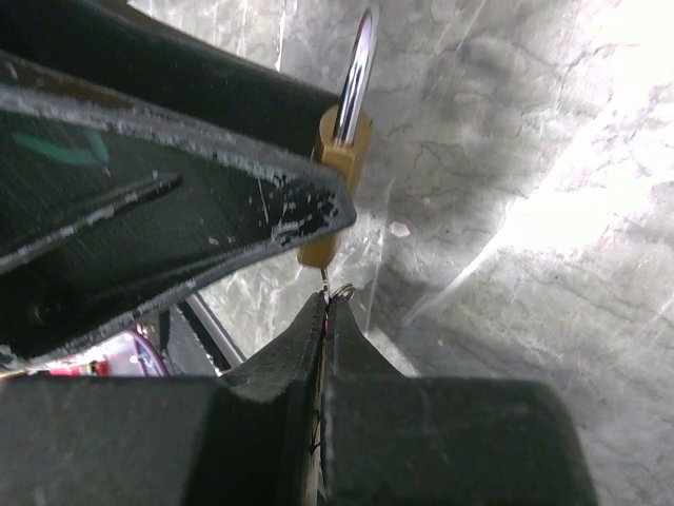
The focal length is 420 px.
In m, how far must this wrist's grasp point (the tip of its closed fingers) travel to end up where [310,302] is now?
0.017

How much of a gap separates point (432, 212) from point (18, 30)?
0.120 meters

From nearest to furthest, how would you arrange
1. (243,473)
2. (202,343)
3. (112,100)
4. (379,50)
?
(243,473)
(112,100)
(379,50)
(202,343)

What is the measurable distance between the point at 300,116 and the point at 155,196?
0.049 m

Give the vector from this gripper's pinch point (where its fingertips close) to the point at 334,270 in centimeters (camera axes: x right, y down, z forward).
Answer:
(0.1, -1.1, 1.9)

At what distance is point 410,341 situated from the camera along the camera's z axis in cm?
14.1

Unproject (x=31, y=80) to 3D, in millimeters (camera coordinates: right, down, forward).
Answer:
(-53, -29, 69)

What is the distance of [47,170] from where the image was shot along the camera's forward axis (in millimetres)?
80

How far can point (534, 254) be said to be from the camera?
0.101 m

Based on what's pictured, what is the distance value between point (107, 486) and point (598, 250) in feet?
0.314

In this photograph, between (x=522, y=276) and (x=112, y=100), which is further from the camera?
(x=522, y=276)

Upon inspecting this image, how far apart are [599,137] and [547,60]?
21mm

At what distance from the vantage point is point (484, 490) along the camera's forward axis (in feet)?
0.094

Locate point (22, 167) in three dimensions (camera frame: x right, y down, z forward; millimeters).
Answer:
(-62, -16, 79)

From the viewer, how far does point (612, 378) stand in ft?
0.302

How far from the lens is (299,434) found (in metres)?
0.058

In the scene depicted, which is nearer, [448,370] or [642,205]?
[642,205]

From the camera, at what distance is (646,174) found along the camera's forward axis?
0.081 metres

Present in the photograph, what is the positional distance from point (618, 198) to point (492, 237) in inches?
1.22

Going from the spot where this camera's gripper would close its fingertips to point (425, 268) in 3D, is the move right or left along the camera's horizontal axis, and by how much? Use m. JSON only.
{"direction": "right", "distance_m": 0.031}

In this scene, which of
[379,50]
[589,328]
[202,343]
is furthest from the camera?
[202,343]

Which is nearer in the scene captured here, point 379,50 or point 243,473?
point 243,473

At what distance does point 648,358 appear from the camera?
86mm

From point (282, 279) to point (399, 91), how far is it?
11.0cm

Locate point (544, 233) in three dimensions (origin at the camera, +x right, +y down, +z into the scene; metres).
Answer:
(0.048, -0.004, 0.098)

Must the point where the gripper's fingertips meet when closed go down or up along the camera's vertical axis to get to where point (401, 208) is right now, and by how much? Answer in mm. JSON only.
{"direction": "up", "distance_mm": 32}

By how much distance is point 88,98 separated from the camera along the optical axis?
0.071m
